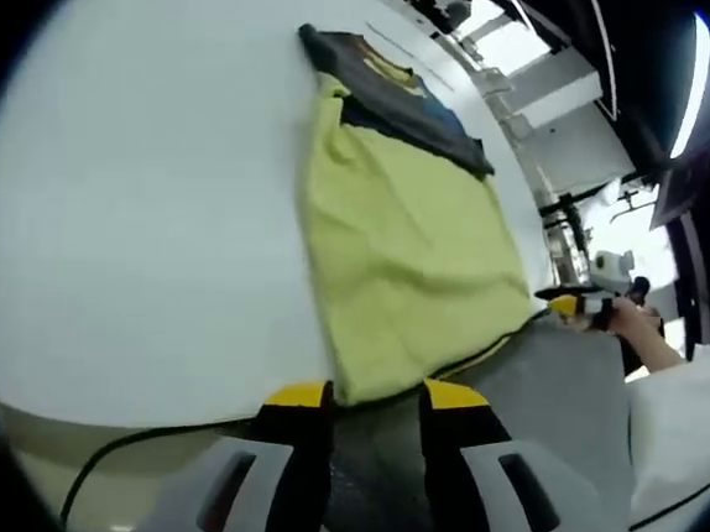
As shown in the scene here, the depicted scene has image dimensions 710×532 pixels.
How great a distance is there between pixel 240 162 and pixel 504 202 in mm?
467

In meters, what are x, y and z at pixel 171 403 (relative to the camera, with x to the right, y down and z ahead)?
(-0.077, 0.055, 0.077)

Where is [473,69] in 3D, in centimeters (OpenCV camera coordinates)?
(129.2, -226.4, 214.7)

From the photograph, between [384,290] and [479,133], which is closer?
[384,290]

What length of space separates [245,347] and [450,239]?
0.650 feet

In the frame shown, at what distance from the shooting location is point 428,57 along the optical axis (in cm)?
54.1

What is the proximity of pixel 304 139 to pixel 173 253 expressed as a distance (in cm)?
11.6

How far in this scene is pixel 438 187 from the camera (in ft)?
0.825

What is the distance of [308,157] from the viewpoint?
0.163 m

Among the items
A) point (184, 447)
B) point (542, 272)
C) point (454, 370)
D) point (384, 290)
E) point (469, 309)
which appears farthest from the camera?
point (542, 272)

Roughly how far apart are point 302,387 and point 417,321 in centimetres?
10.2

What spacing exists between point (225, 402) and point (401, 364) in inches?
4.12

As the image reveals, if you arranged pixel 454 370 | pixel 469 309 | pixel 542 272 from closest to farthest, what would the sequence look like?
pixel 454 370 < pixel 469 309 < pixel 542 272

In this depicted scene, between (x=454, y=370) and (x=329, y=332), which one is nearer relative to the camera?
(x=329, y=332)

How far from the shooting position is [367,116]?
20.4 cm

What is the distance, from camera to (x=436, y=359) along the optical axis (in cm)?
17.4

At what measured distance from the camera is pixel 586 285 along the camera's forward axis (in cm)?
32.4

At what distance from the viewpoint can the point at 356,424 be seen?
12.6cm

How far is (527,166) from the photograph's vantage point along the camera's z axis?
4049 millimetres

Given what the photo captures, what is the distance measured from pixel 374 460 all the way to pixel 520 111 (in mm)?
4671

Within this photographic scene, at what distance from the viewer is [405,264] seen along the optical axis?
175 millimetres

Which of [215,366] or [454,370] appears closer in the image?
[215,366]

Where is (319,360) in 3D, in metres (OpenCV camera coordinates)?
(-0.018, 0.048, 0.126)
